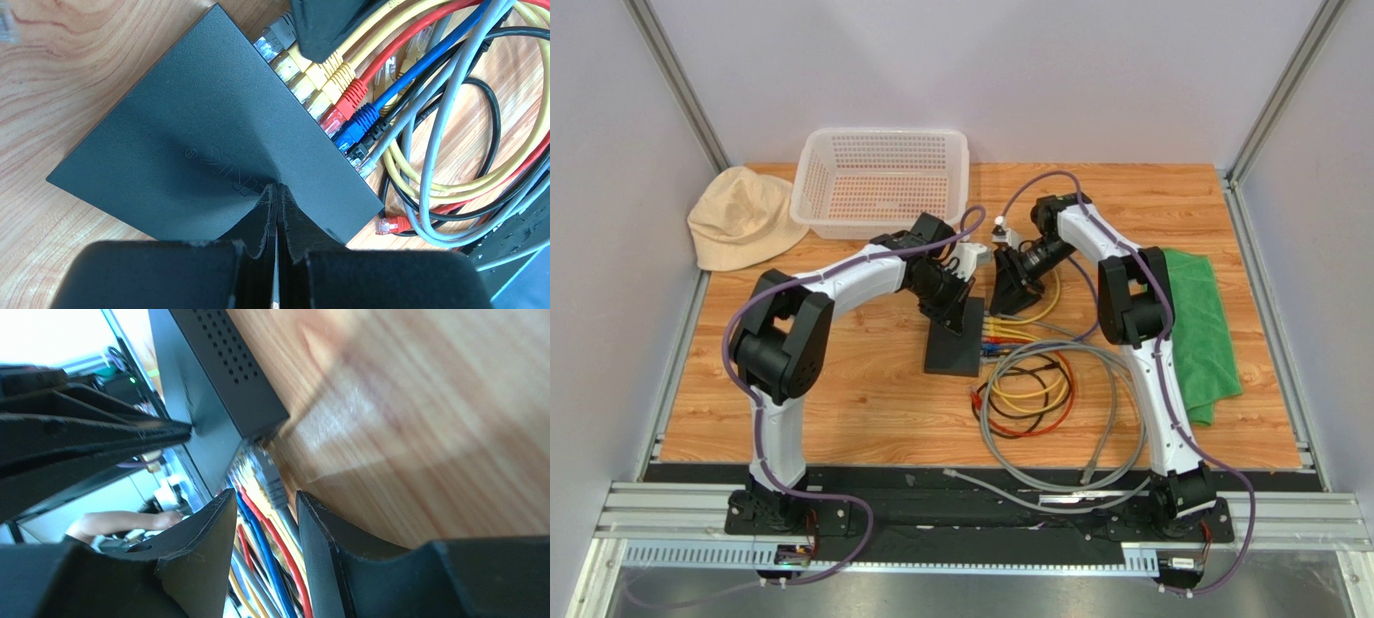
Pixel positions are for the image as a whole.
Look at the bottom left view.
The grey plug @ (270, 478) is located 0.010 m from the end effector's fingertips.
